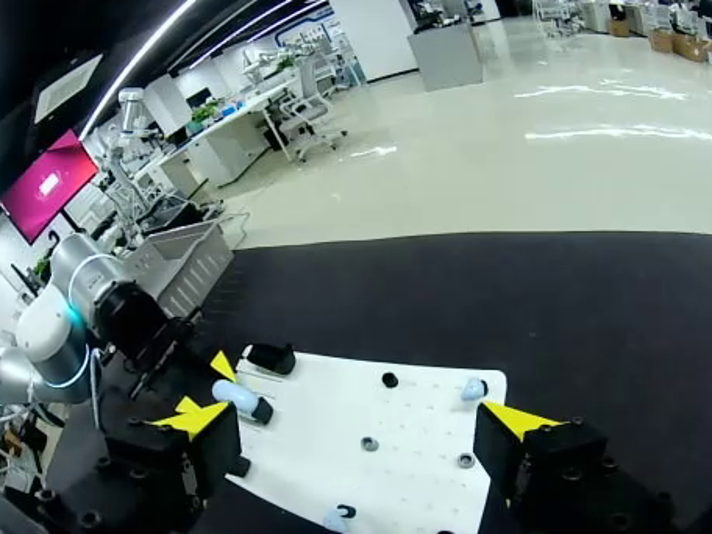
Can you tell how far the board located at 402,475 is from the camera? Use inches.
Estimated at 8.5 in.
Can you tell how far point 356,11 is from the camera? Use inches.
Estimated at 153.4 in.
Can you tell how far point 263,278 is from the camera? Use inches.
Estimated at 19.3 in.
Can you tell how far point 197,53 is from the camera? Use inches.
Estimated at 186.6 in.
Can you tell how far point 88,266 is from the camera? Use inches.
Estimated at 11.4 in.
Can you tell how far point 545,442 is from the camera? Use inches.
Estimated at 2.5 in.
